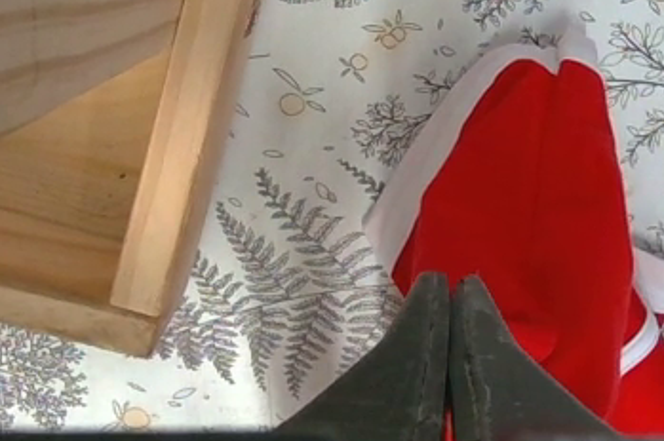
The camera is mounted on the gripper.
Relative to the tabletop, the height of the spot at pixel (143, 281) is 5 cm.
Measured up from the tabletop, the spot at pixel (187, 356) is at 0 cm.
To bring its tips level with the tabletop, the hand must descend 15 cm.
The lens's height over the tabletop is 29 cm.
